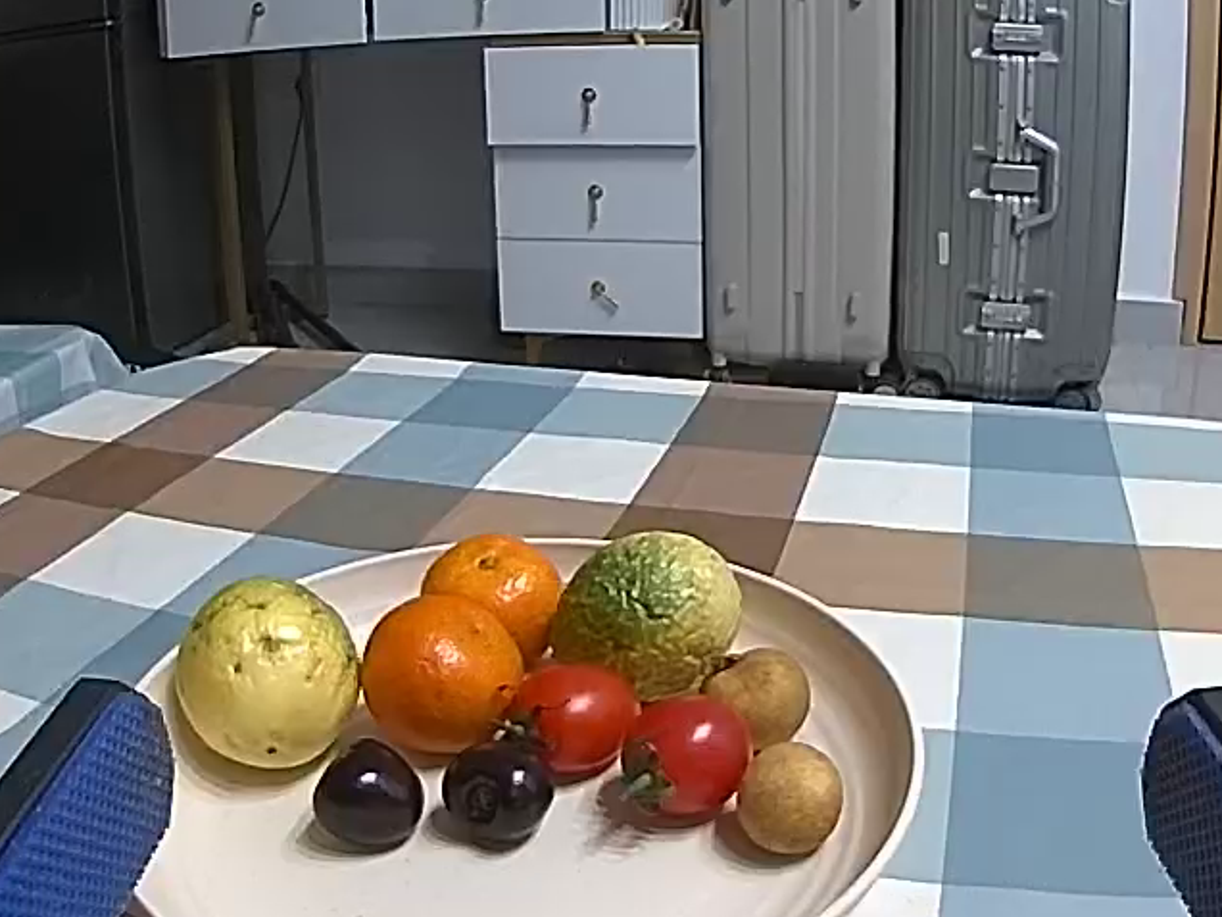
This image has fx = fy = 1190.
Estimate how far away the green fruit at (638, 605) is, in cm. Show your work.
Physical span ~ 4.3 cm
Edges: (573, 576), (729, 646)
Span in pixels = sqrt((729 - 573)**2 + (646 - 576)**2) = 171 px
Depth = focal length * physical span / span in pixels = 1190 * 4.3 / 171 = 29.9 cm
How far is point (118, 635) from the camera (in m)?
0.33
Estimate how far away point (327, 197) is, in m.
2.28
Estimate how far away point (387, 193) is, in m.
2.24
